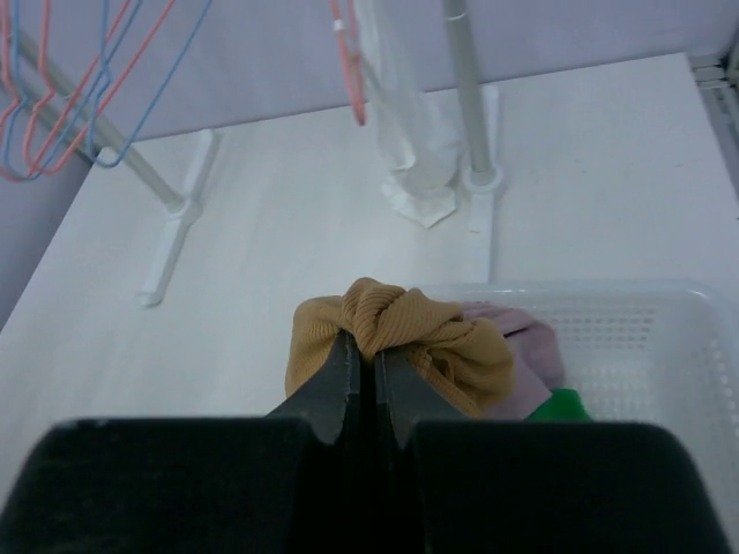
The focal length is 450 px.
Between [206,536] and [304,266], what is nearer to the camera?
[206,536]

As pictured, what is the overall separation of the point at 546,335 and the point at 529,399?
0.08m

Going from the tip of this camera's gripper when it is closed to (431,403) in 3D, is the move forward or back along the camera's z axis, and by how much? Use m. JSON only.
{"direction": "back", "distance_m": 0.063}

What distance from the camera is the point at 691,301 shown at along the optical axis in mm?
389

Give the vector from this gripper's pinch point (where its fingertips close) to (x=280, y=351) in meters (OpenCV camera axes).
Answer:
(-0.122, 0.072, 0.444)

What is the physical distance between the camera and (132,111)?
2.883 feet

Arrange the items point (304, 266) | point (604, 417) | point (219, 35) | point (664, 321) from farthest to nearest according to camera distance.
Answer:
point (219, 35)
point (304, 266)
point (604, 417)
point (664, 321)

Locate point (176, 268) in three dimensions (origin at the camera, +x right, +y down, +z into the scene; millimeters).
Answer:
(-318, -22, 724)

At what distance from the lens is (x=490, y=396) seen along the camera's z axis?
0.16 metres

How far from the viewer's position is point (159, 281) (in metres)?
0.70

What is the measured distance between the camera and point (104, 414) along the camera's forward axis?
61.9cm

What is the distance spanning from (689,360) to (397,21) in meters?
0.59

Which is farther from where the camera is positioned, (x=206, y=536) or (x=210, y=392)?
(x=210, y=392)

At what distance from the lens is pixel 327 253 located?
654 millimetres

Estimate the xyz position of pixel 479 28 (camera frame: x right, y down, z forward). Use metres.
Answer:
(0.157, -0.377, 0.666)

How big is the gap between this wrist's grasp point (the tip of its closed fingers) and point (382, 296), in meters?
0.02

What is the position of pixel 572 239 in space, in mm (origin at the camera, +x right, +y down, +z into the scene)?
(246, -53, 559)

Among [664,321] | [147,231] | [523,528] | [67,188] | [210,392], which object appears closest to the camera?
[523,528]

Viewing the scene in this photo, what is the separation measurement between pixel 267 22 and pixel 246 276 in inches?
15.47

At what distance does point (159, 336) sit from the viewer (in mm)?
662

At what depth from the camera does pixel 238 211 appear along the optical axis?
750 millimetres

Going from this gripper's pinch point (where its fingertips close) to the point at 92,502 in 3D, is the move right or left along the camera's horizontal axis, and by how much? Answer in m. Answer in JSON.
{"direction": "left", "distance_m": 0.017}

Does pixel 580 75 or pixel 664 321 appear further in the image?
pixel 580 75

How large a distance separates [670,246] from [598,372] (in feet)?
0.59

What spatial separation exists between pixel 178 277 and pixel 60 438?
73.6cm

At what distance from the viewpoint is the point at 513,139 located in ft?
2.19

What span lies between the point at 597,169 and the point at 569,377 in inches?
11.65
